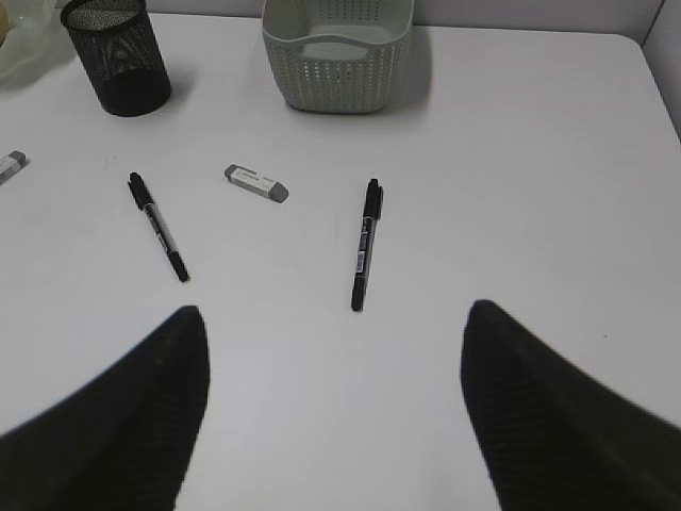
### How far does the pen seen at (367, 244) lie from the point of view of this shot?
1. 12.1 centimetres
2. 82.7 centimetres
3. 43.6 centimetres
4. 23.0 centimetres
3. 43.6 centimetres

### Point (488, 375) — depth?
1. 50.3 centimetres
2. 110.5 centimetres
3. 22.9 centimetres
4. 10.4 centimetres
4. 10.4 centimetres

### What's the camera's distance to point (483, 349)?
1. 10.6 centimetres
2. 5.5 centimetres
1. 10.6 centimetres

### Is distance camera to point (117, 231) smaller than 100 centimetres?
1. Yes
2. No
1. Yes

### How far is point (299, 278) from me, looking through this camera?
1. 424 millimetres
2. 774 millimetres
1. 424 millimetres

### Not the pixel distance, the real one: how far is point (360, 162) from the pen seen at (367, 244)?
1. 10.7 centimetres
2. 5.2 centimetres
1. 10.7 centimetres

